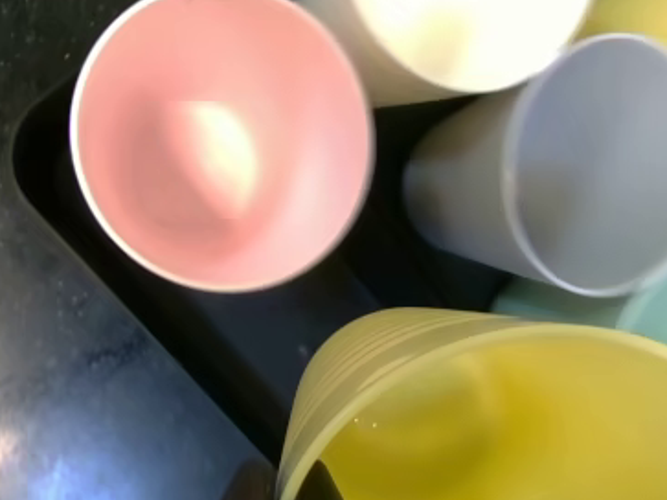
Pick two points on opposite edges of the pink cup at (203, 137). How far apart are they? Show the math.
Physical size ≈ 7.5 cm
Edge pixels: (70, 137), (372, 137)
Apparent size = 372 - 70 = 302 px
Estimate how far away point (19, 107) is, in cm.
21.5
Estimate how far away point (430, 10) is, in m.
0.172
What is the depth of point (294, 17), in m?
0.147
